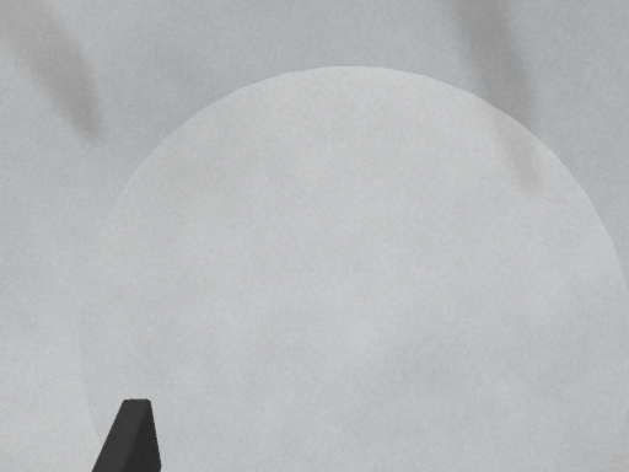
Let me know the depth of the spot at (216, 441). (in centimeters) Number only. 14.1
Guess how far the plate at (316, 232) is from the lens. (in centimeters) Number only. 13.8
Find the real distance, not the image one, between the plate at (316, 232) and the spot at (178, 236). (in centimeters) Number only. 3.5
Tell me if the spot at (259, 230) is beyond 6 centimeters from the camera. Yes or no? Yes.
